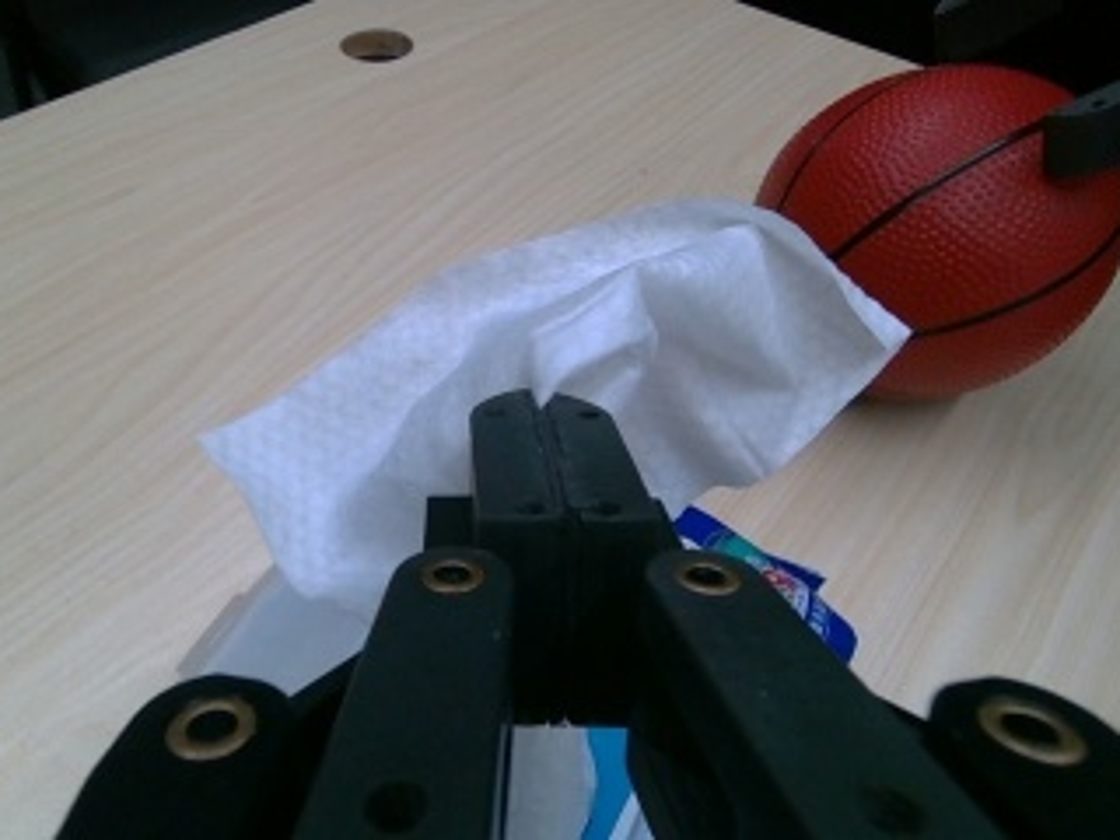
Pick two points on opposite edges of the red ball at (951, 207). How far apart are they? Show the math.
Actual size ≈ 11.2 cm
Opposite edges: (877, 82), (1039, 356)
Apparent size = √((1039 − 877)² + (356 − 82)²) = 318 px
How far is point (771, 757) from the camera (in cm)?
5.1
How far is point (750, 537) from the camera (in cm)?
28.0
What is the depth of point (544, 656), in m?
0.083
